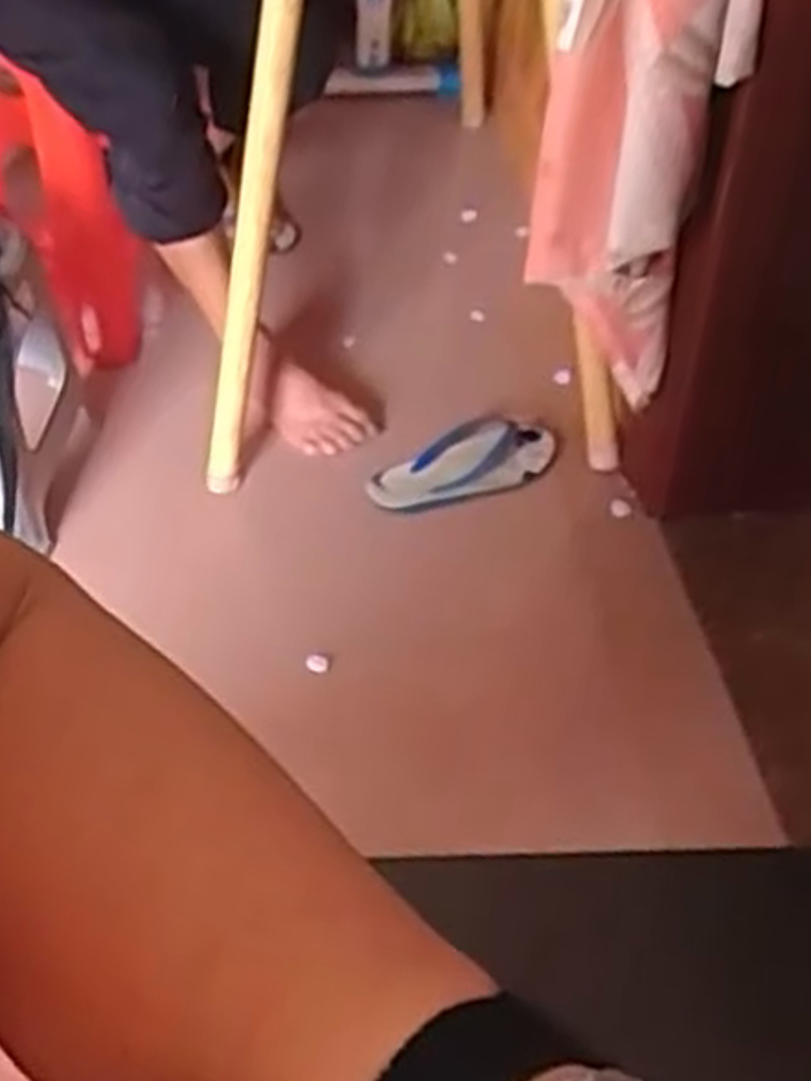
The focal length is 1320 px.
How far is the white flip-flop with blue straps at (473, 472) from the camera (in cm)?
160.4
